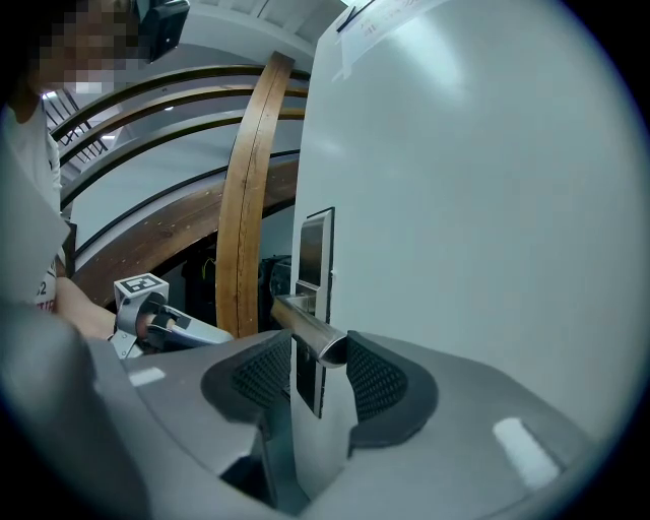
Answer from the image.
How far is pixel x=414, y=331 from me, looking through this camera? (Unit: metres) I'd estimate 0.11 metres.
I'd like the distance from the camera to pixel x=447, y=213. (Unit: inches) Looks like 4 inches.
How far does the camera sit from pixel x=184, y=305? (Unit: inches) It's 35 inches away.
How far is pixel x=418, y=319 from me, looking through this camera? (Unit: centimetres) Pixel x=418, y=319 sits about 11 centimetres away.
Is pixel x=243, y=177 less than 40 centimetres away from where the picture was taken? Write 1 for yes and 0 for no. 0
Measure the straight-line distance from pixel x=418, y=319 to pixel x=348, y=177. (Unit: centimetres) About 17 centimetres apart.
